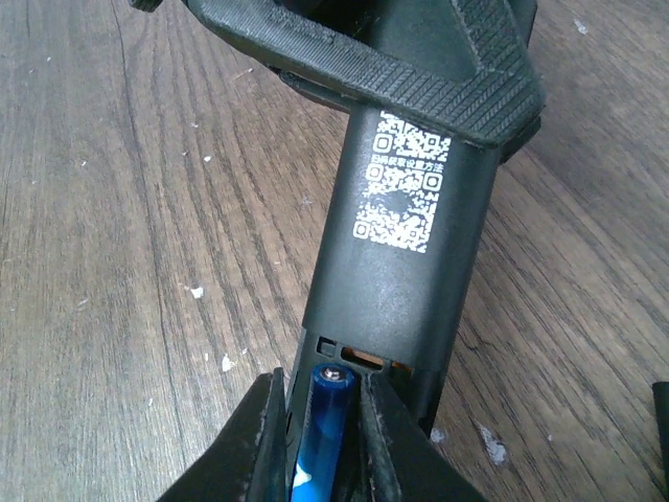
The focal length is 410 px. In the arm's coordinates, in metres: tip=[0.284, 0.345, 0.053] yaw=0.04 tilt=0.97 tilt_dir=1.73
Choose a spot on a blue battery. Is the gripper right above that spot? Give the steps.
Blue battery: pixel (326, 424)
Where the gripper would land: (339, 398)
Error right in the image ~ -0.002 m
Error up in the image ~ -0.006 m
Image right, in the arm's axes = (cos(yaw), sin(yaw)) = (cos(0.04), sin(0.04)) = (0.999, 0.040)
Image up, in the arm's axes = (-sin(yaw), cos(yaw)) = (-0.040, 0.999)
Move = error right * image right + error up * image up = -0.002 * (0.999, 0.040) + (-0.006) * (-0.040, 0.999) = (-0.002, -0.006) m
Goal = tip + move = (0.284, 0.345) + (-0.002, -0.006) = (0.282, 0.339) m
Length of the move = sqrt((-0.002)**2 + (-0.006)**2) = 0.006 m
Lined up (within 0.02 m)? 0.006 < 0.02, so yes
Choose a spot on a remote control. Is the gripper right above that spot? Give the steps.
Remote control: pixel (402, 273)
Where the gripper would land: (339, 398)
Error right in the image ~ 0.017 m
Error up in the image ~ 0.026 m
Image right, in the arm's axes = (cos(yaw), sin(yaw)) = (cos(0.04), sin(0.04)) = (0.999, 0.040)
Image up, in the arm's axes = (-sin(yaw), cos(yaw)) = (-0.040, 0.999)
Move = error right * image right + error up * image up = 0.017 * (0.999, 0.040) + 0.026 * (-0.040, 0.999) = (0.016, 0.027) m
Goal = tip + move = (0.284, 0.345) + (0.016, 0.027) = (0.300, 0.372) m
Length of the move = sqrt(0.016**2 + 0.027**2) = 0.031 m
Lined up (within 0.02 m)? 0.031 >= 0.02, so no
